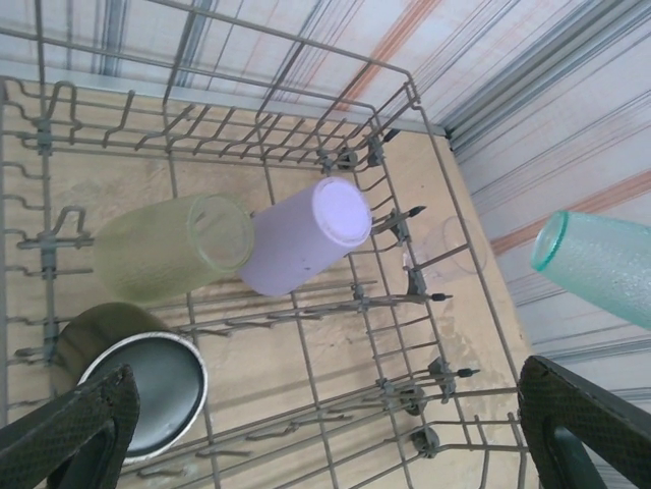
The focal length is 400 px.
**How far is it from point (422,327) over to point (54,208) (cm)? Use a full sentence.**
The straight-line distance between point (422,327) and point (54,208) is 45.9 cm.

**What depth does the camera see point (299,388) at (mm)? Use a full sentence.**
Relative to the camera, point (299,388) sits at a depth of 425 mm.

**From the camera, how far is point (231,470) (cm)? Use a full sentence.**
Measured from the camera, point (231,470) is 36.0 cm away.

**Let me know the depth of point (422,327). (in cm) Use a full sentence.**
Point (422,327) appears at a camera distance of 55.5 cm.

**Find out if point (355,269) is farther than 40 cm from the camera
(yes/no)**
Yes

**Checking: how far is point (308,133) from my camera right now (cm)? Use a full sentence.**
The estimated depth of point (308,133) from the camera is 53.0 cm.

